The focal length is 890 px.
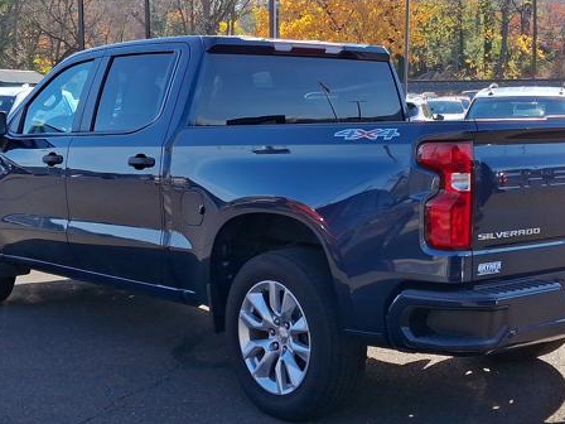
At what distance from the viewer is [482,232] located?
12.4ft

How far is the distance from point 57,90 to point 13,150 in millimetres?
581

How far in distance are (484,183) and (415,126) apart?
387 millimetres

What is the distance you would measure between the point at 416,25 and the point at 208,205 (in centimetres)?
4250

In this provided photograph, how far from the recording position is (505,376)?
5.19 m

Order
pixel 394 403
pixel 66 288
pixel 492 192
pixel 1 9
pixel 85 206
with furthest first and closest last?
pixel 1 9 > pixel 66 288 > pixel 85 206 > pixel 394 403 > pixel 492 192

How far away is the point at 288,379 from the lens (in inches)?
178

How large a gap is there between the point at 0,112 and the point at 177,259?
8.10 feet

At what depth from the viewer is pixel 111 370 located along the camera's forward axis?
5.52 m

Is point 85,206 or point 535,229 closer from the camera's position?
point 535,229

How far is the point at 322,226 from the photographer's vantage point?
13.6 feet

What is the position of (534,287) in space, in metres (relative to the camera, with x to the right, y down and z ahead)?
(1.11, 0.33, 3.89)

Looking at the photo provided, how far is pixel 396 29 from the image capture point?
42.4 metres

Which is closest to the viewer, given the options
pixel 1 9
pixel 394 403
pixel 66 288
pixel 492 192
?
pixel 492 192

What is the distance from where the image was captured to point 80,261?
238 inches

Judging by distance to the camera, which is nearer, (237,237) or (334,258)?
(334,258)

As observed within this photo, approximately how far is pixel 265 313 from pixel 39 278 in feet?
15.0

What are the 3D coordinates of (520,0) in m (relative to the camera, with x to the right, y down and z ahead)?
(14.59, -12.97, 53.95)

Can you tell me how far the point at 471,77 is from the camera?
57.4 meters

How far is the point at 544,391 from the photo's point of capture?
492 centimetres

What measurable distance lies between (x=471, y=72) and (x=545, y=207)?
56.3 meters

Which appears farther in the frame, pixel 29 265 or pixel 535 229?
pixel 29 265

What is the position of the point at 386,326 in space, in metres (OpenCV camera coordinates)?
(0.47, 0.51, 3.96)
